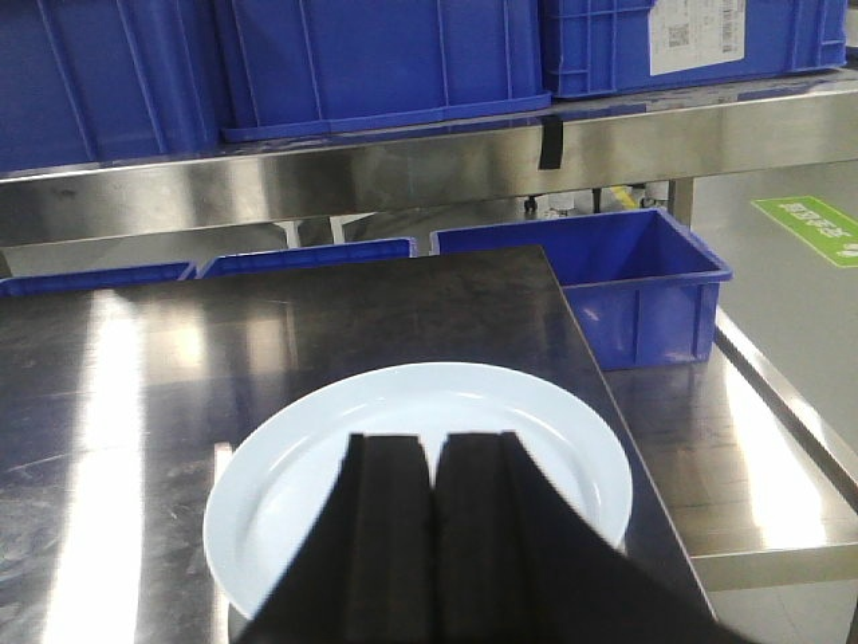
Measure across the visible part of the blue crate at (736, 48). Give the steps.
Real size ≈ 32.0 cm
Edges: (543, 48), (843, 48)
Size in the image = 843 - 543 = 300 px
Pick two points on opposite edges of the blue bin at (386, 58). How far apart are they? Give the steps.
Real size ≈ 31.3 cm
Edges: (227, 70), (538, 48)
Size in the image = √((538 - 227)² + (70 - 48)²) = 312 px
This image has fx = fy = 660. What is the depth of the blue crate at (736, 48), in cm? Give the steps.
Distance from the camera = focal length · real size / size in the image = 660 · 32.0 / 300 = 70.4 cm
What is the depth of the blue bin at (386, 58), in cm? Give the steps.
Distance from the camera = focal length · real size / size in the image = 660 · 31.3 / 312 = 66.2 cm
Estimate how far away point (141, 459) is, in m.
0.362
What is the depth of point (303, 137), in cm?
63.0
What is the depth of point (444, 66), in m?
0.670
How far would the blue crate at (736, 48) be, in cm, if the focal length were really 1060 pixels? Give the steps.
Distance from the camera = focal length · real size / size in the image = 1060 · 32.0 / 300 = 113.1 cm
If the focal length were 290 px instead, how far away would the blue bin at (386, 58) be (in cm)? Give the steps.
Distance from the camera = focal length · real size / size in the image = 290 · 31.3 / 312 = 29.1 cm
